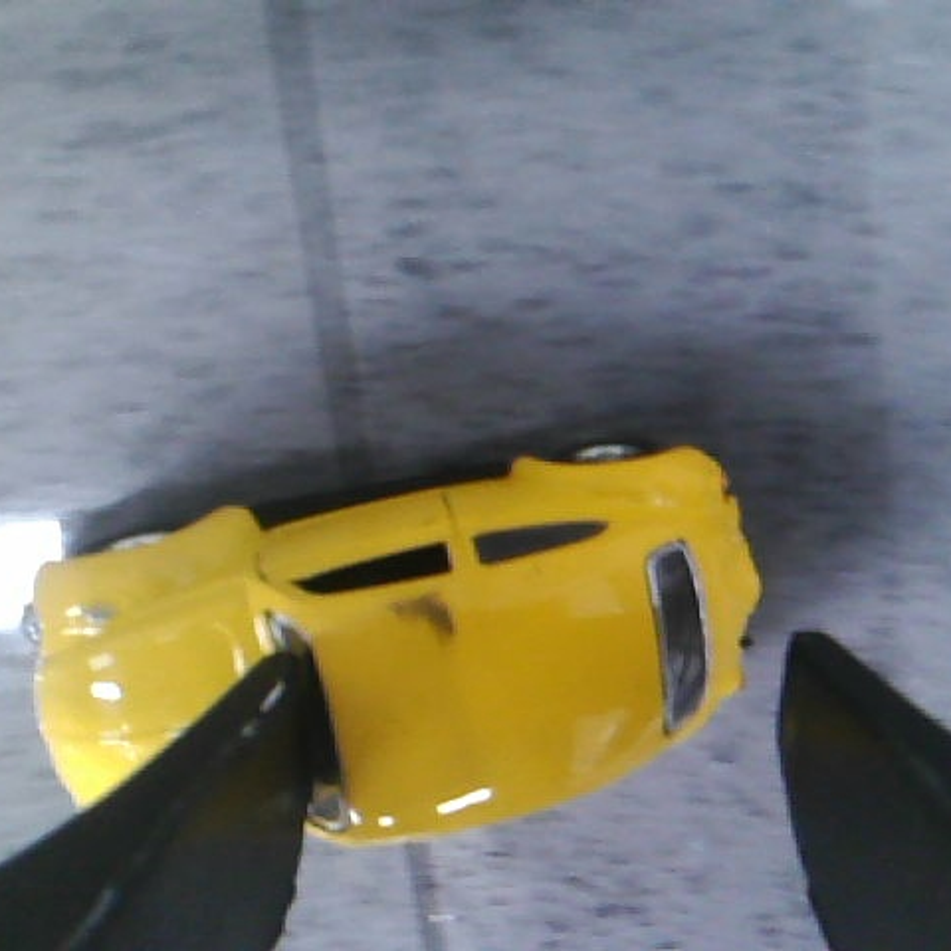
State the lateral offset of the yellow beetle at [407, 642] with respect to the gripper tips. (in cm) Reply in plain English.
The lateral offset of the yellow beetle at [407, 642] from the gripper fingertips is 1.8 cm left.
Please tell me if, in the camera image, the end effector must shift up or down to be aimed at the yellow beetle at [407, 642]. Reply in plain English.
To point right at the yellow beetle at [407, 642], the image-frame shift for the gripper is up.
